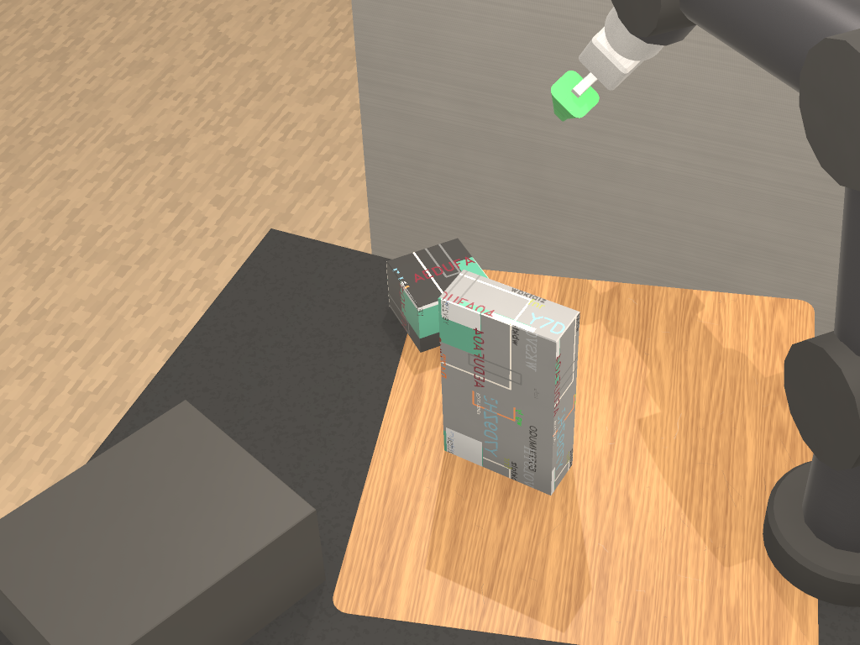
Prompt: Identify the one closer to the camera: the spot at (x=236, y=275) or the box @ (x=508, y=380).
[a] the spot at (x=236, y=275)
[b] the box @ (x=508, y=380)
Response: [b] the box @ (x=508, y=380)

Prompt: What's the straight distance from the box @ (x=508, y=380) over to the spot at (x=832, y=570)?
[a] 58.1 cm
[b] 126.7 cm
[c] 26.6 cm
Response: [c] 26.6 cm

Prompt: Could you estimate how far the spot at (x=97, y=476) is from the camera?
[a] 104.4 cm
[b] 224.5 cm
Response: [a] 104.4 cm

